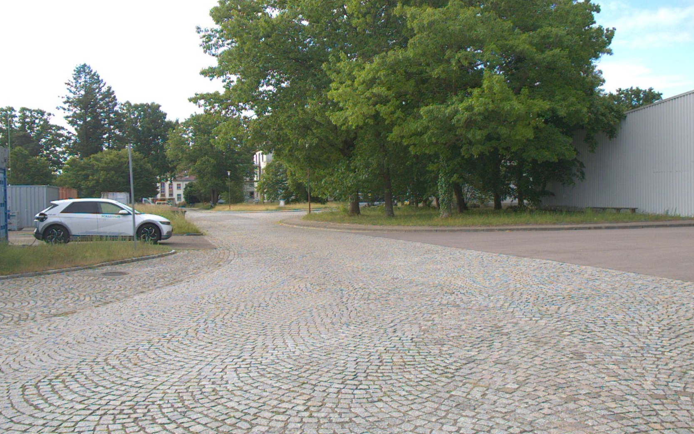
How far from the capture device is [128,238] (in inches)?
812

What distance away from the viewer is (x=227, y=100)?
40362 mm

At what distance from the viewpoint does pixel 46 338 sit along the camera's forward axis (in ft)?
26.2

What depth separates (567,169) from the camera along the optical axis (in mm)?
35666

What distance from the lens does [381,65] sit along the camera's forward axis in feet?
93.9

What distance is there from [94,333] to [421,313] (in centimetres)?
399

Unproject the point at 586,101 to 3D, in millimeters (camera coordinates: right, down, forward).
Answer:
(12061, -5527, 33605)

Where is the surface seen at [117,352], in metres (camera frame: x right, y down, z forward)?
(-2.31, 1.30, 6.81)

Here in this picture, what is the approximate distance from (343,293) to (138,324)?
332cm

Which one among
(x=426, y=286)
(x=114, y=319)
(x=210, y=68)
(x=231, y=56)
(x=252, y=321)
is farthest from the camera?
(x=210, y=68)

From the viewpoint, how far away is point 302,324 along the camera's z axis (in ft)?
26.4

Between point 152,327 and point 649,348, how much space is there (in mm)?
5501

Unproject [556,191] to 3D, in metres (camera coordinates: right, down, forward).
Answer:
(12.69, -1.50, 40.74)

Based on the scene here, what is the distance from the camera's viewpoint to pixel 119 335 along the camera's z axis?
778 cm

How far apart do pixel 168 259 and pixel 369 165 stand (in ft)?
61.2

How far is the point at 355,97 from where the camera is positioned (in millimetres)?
28521

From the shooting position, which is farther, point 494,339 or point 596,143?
point 596,143

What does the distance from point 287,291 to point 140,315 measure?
2.52m

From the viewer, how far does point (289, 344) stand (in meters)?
6.91

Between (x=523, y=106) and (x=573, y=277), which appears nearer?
(x=573, y=277)

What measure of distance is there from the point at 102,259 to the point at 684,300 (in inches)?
527

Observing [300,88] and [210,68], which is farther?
[210,68]

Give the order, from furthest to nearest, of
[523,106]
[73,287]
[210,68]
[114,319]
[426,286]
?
[210,68] > [523,106] > [73,287] > [426,286] > [114,319]
